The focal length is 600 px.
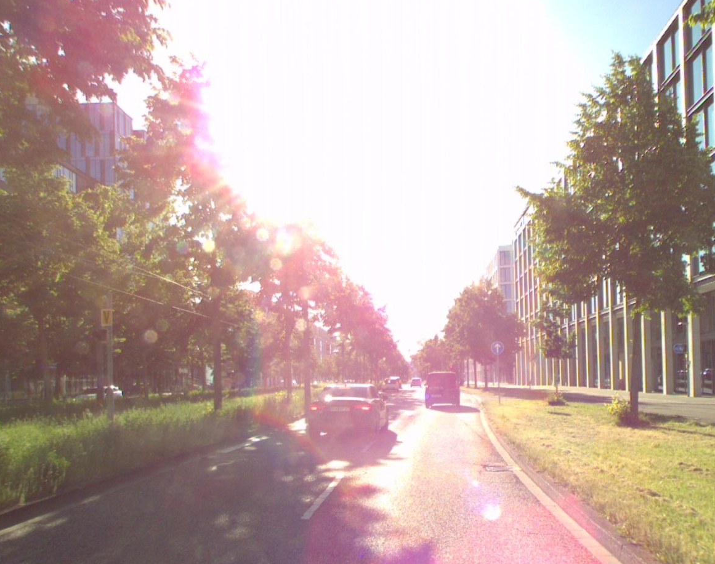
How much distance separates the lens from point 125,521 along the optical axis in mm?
6288

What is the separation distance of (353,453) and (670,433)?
25.1 feet

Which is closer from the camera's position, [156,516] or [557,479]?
[156,516]

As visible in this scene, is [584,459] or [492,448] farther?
[492,448]

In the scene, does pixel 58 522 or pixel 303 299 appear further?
pixel 303 299

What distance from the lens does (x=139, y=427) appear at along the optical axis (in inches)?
463

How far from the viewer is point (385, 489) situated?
7789 mm

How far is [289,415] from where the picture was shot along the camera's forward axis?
68.5 ft

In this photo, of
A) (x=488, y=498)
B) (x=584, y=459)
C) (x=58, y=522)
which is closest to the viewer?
(x=58, y=522)

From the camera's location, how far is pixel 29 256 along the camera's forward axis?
2650 centimetres

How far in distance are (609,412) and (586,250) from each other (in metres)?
6.78

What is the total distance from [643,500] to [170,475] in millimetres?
7040

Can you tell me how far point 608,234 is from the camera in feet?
51.5

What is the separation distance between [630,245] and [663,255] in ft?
3.41

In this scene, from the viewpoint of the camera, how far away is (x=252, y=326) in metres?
59.7

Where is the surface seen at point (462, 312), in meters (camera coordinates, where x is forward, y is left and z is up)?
(57.20, -10.36, -2.99)

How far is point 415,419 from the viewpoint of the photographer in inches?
792

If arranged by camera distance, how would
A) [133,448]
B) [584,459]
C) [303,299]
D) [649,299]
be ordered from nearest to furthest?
[584,459] < [133,448] < [649,299] < [303,299]

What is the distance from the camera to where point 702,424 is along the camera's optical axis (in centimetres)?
1483

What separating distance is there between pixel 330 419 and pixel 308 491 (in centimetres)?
568

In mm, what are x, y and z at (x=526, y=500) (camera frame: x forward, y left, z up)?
(6919, -2096, -2654)

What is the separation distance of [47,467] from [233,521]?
9.69 ft

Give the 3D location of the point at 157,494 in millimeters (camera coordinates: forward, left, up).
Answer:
(7734, 2581, -2754)
